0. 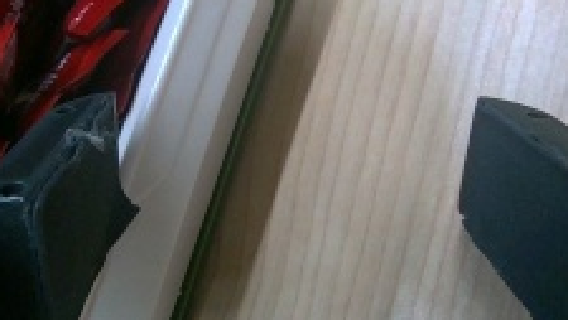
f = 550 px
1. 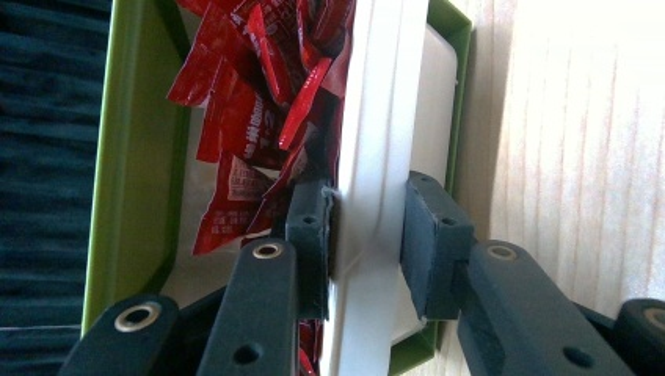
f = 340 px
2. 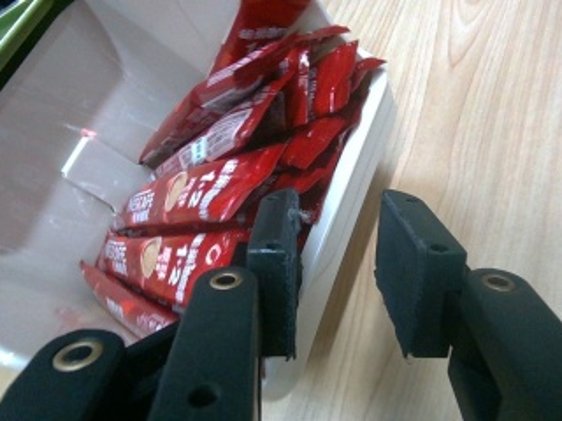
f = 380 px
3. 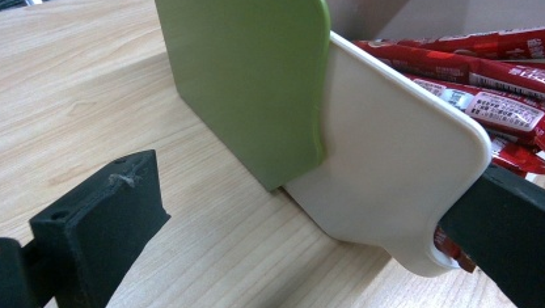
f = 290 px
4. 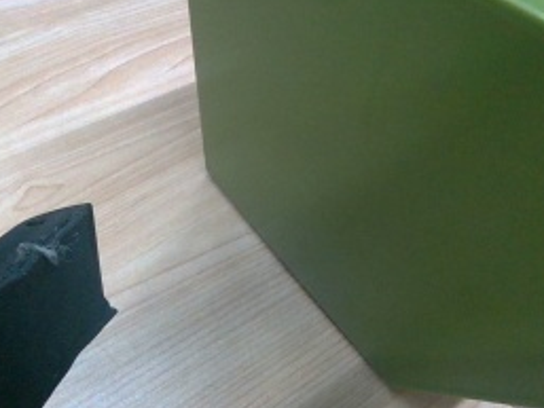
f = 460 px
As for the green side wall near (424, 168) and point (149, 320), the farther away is point (149, 320).
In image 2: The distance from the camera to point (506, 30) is 178 mm.
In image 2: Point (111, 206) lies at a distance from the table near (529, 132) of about 210 mm.
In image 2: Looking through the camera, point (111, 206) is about 218 mm away.
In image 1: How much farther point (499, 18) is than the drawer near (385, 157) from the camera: 43 mm.
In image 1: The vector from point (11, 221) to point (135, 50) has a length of 2194 mm.
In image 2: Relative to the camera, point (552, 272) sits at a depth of 125 mm.
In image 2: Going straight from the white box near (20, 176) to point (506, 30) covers 244 mm.
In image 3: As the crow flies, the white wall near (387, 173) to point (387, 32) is 154 mm.
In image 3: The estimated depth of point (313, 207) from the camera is 162 mm.
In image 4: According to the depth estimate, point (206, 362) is 159 mm from the camera.
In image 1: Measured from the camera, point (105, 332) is 52 mm away.
